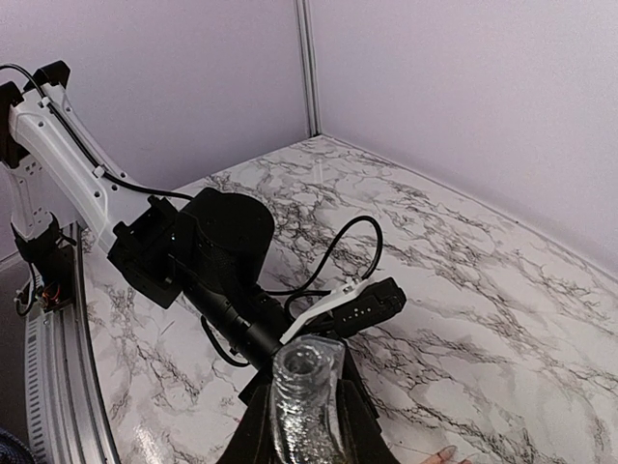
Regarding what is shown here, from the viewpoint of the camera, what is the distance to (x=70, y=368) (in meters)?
0.370

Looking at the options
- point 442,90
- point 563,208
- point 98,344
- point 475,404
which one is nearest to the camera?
point 475,404

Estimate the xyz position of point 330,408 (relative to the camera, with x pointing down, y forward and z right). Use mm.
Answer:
(44, 74, 7)

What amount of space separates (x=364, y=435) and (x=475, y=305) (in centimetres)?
40.7

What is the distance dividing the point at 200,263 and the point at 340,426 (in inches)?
7.67

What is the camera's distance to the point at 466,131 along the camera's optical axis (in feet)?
1.925

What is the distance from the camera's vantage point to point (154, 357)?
15.22 inches

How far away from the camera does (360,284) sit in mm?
235

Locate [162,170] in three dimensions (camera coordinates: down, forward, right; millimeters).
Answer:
(-150, 794, -352)

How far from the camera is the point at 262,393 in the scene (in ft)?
0.258

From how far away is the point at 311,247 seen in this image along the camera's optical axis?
54.1 cm

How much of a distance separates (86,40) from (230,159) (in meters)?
0.498

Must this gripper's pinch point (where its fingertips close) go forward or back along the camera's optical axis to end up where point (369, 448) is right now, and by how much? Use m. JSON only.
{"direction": "back", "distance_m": 0.034}

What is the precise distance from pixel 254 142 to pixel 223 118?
0.123 meters

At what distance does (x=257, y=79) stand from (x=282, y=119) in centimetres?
14.6

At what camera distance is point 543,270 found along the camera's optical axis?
429mm

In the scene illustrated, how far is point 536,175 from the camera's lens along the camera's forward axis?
49.0 centimetres

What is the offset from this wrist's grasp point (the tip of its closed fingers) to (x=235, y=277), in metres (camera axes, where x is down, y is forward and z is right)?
(-0.017, 0.145, -0.049)

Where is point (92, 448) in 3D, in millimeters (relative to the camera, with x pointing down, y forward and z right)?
(254, 278, -243)

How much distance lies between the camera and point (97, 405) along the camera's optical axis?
0.326 meters

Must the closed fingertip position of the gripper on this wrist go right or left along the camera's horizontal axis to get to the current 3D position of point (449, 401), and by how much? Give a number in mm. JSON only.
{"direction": "right", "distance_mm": 159}

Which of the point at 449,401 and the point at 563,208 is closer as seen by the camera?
the point at 449,401

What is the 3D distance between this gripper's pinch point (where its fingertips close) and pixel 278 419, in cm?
2.3

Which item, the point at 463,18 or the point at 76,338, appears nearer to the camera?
the point at 76,338

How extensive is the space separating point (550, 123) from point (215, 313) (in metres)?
0.570

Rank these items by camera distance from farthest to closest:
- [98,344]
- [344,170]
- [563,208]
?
[344,170] > [563,208] > [98,344]

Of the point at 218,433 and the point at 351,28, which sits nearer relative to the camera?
the point at 218,433
